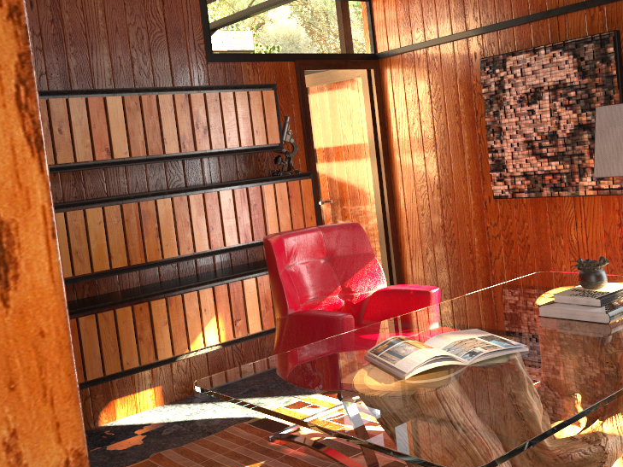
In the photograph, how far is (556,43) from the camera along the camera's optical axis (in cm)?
413

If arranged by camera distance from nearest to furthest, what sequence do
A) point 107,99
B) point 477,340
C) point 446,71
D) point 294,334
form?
1. point 477,340
2. point 294,334
3. point 107,99
4. point 446,71

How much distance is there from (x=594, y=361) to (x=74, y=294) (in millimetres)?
2793

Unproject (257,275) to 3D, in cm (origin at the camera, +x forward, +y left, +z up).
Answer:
(438, 31, -24)

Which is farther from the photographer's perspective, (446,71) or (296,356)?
(446,71)

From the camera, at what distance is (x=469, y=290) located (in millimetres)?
5002

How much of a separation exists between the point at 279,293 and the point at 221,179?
1.42m

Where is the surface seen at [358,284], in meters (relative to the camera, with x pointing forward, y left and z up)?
(3.63, -0.23, -0.24)

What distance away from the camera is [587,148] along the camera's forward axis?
407cm

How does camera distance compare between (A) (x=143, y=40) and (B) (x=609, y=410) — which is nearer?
(B) (x=609, y=410)

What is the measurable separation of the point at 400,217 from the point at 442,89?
0.99 m

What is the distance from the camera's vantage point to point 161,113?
397 centimetres

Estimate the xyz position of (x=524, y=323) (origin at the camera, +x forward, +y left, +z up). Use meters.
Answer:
(2.62, -0.74, -0.32)

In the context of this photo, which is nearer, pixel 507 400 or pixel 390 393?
pixel 507 400

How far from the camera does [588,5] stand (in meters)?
3.99

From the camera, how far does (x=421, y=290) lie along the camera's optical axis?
3.36 m

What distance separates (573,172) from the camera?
13.7ft

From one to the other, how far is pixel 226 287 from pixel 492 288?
1571 mm

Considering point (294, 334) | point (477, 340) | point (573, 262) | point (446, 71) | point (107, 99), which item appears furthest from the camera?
point (446, 71)

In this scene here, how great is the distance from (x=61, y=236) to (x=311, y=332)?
4.44ft

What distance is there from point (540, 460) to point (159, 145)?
245 centimetres

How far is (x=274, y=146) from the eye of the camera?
4445 mm

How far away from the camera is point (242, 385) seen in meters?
2.32
